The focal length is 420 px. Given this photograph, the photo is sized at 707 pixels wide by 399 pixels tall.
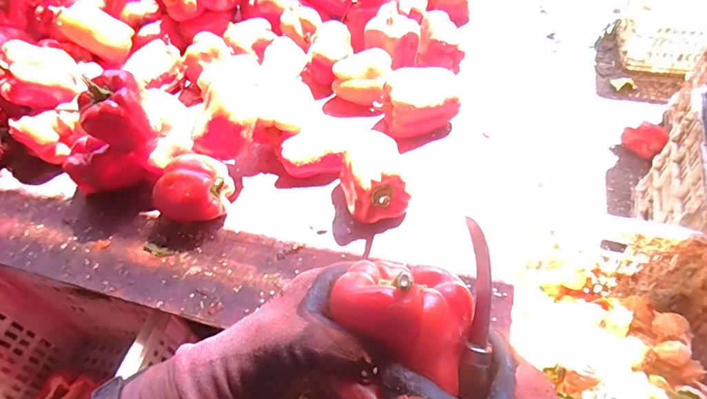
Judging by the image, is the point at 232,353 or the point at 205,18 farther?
the point at 205,18

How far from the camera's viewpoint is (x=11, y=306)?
73.3 centimetres

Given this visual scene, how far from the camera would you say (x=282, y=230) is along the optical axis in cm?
59.6

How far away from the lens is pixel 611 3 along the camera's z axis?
1.582 metres

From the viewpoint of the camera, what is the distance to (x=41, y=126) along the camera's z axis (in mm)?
698

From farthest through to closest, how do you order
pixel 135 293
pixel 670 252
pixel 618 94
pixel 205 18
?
pixel 618 94, pixel 205 18, pixel 670 252, pixel 135 293

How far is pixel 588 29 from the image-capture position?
152.3cm

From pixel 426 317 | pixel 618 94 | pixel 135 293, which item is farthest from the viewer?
pixel 618 94

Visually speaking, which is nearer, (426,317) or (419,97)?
(426,317)

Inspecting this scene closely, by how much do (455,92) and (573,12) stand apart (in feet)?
4.088

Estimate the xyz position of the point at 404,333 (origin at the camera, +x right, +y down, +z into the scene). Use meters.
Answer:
(0.030, 0.079, 0.250)

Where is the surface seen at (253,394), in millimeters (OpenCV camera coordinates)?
(-66, 130, 280)

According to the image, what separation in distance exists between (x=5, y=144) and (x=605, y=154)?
1.361 metres

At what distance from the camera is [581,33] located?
1.517 metres

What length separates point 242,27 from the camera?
861 millimetres

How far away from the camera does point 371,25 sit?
30.59 inches

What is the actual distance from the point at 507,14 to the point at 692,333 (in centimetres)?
130.1

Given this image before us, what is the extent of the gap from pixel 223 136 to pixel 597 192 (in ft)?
2.985

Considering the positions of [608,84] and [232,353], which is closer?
[232,353]

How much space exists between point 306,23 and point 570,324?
73.8 cm

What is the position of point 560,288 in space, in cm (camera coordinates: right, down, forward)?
(35.0, 15.0, 71.0)

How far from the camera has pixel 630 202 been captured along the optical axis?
1013 mm

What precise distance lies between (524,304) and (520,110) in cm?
70.1
